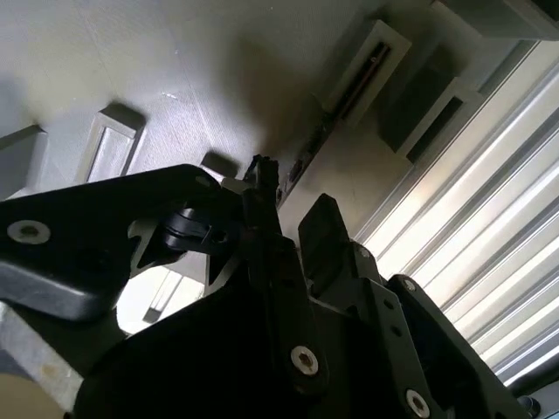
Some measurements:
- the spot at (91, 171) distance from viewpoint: 0.156 meters
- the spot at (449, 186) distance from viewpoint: 0.179 meters
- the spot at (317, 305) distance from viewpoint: 0.086 meters
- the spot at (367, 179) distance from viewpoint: 0.169 meters
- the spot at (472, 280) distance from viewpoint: 0.211 meters
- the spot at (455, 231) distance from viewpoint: 0.193 meters
